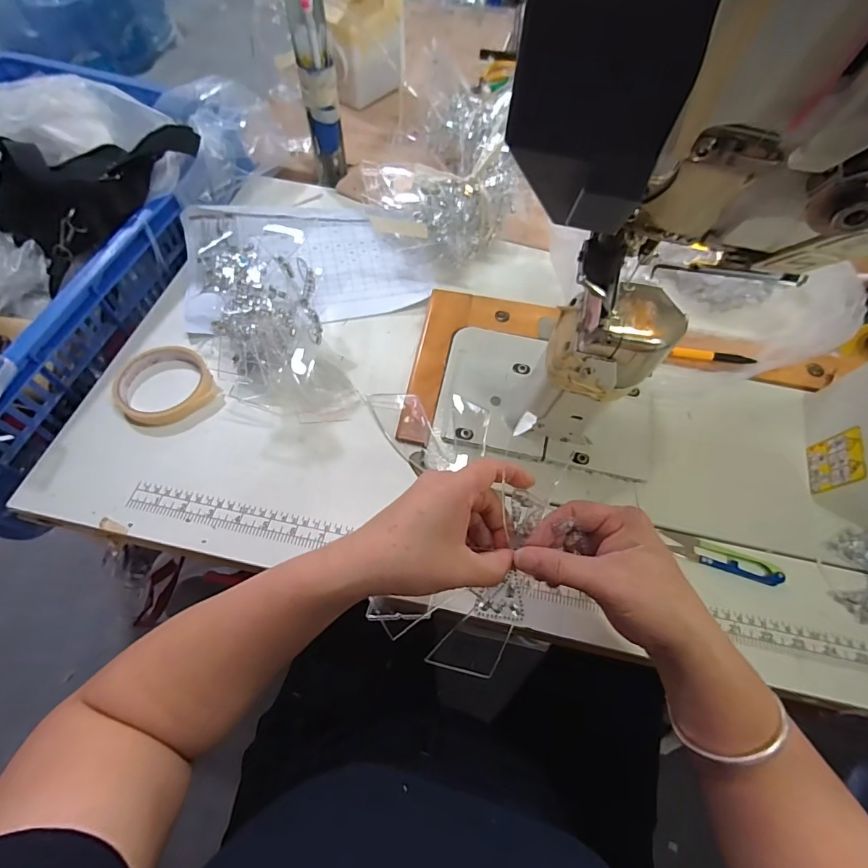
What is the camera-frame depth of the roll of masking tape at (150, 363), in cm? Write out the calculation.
Edge pixels: (112, 387), (219, 388)
Actual span across the line of sight: about 11.0 cm
Span in pixels = sqrt((219 - 112)^2 + (388 - 387)^2) = 107 px
Focal length: about 460 px
Distance from the camera = focal length * actual span / span in pixels = 460 * 11.0 / 107 = 47.3 cm
